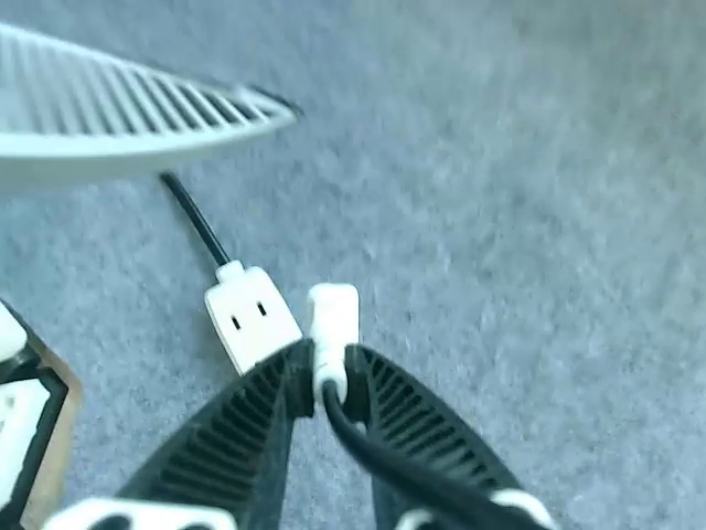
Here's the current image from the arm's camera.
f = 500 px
At what distance from the camera does the outlet socket at (250, 322) appear (m)?
=> 0.211m
the depth at the spot at pixel (306, 278) (m)?
=> 0.228m
How much farther into the scene does the spot at pixel (522, 28) lie than the spot at pixel (8, 362) (m)?
=> 0.051m
Measure how far the outlet socket at (250, 322) and the spot at pixel (193, 295) are from each other. Use m.
=> 0.035m
Give me the range from the camera to the spot at pixel (634, 163). Use m.
=> 0.242m
depth of the spot at pixel (460, 256)
Use m.
=> 0.231m
Give me the range from the camera to the spot at pixel (193, 295). Use m.
=> 0.226m
What's the range from the camera to the spot at pixel (362, 59) (m)?
=> 0.247m
